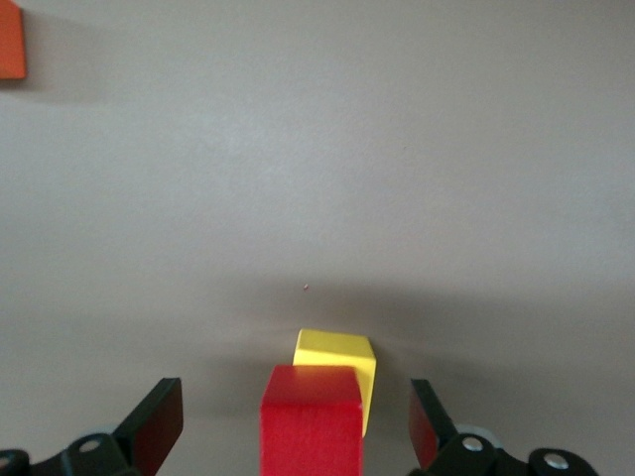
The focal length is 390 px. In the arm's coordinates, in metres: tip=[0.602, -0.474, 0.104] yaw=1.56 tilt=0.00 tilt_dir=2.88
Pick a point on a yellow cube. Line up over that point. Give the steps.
Yellow cube: pixel (341, 360)
Where the gripper would land: (306, 314)
Offset right in the picture ≈ 0.023 m
Offset up in the picture ≈ -0.016 m
Picture right, in the arm's axes = (cos(yaw), sin(yaw)) = (cos(1.56), sin(1.56)) = (0.011, 1.000)
Picture up, in the arm's axes = (-sin(yaw), cos(yaw)) = (-1.000, 0.011)
Move = offset right * picture right + offset up * picture up = 0.023 * (0.011, 1.000) + (-0.016) * (-1.000, 0.011) = (0.016, 0.023) m
Target = tip + move = (0.602, -0.474) + (0.016, 0.023) = (0.618, -0.451) m
Length of the move = sqrt(0.016^2 + 0.023^2) = 0.028 m
Lined up before moving (within 0.02 m)? 0.028 >= 0.02, so no
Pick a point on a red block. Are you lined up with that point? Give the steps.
Red block: pixel (309, 421)
Where the gripper would land: (306, 314)
Offset right in the picture ≈ 0.004 m
Offset up in the picture ≈ -0.026 m
Picture right, in the arm's axes = (cos(yaw), sin(yaw)) = (cos(1.56), sin(1.56)) = (0.011, 1.000)
Picture up, in the arm's axes = (-sin(yaw), cos(yaw)) = (-1.000, 0.011)
Move = offset right * picture right + offset up * picture up = 0.004 * (0.011, 1.000) + (-0.026) * (-1.000, 0.011) = (0.026, 0.004) m
Target = tip + move = (0.602, -0.474) + (0.026, 0.004) = (0.628, -0.470) m
Length of the move = sqrt(0.026^2 + 0.004^2) = 0.026 m
Lined up (within 0.02 m)? 0.026 >= 0.02, so no
